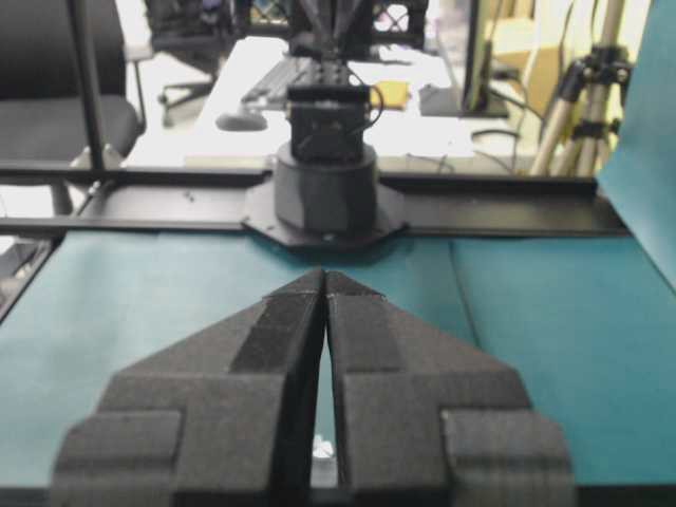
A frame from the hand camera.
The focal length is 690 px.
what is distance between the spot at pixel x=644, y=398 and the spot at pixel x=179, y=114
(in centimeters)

roughly 279.2 cm

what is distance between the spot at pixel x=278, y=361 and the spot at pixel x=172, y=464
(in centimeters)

roughly 2.5 cm

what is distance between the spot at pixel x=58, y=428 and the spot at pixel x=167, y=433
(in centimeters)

roughly 1.3 cm

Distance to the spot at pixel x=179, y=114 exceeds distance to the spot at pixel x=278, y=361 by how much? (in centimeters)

That's about 297.9 cm.

